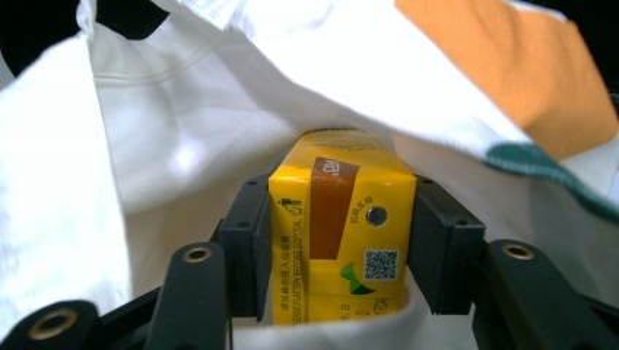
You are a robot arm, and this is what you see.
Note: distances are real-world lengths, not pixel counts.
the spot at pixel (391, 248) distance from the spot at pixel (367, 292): 15 mm
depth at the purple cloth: not found
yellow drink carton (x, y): (340, 231)
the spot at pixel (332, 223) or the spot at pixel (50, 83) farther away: the spot at pixel (50, 83)
